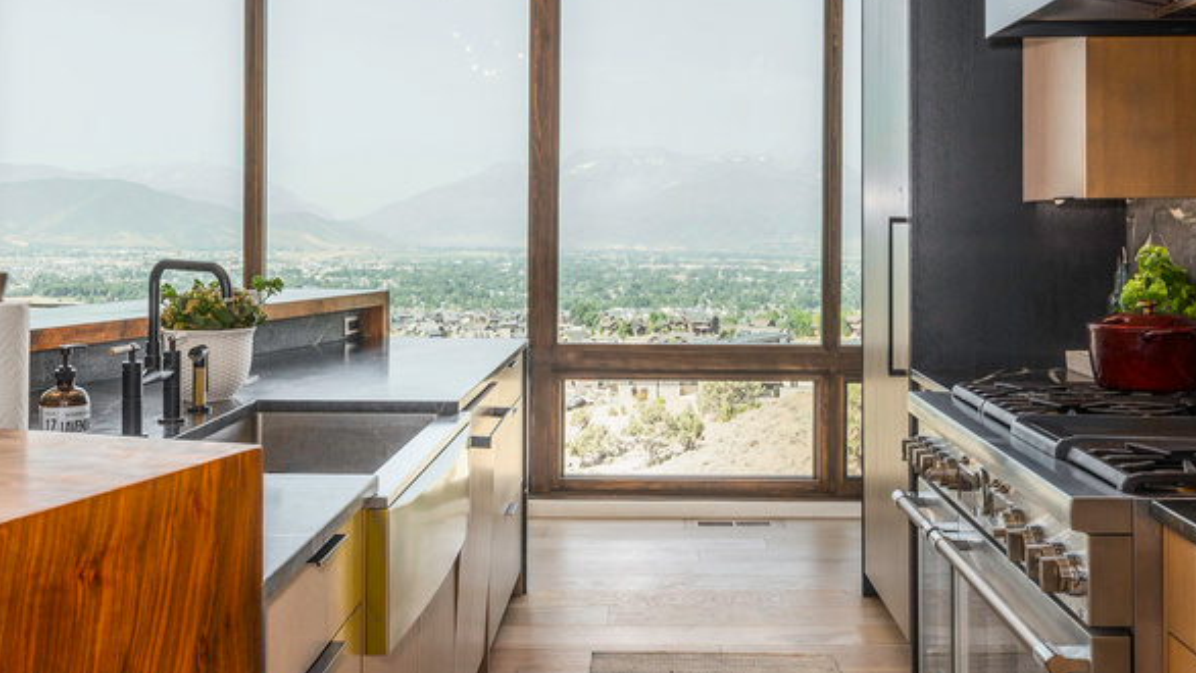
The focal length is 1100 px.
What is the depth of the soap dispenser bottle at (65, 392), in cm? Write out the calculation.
Edges: (67, 346), (64, 432)
True span ≈ 12.4 cm
Apparent span = sqrt((67 - 64)^2 + (432 - 346)^2) = 86 px
Depth = focal length * true span / apparent span = 1100 * 12.4 / 86 = 158.6 cm
